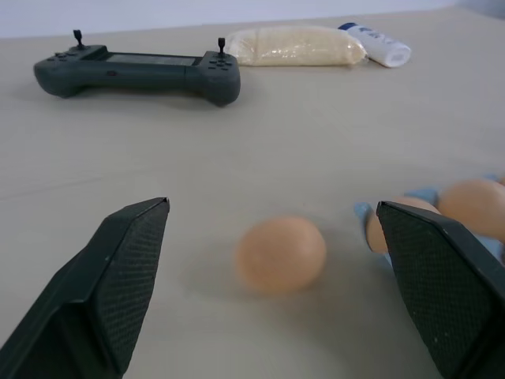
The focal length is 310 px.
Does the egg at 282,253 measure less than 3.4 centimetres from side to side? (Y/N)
N
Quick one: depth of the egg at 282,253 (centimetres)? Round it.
16 centimetres
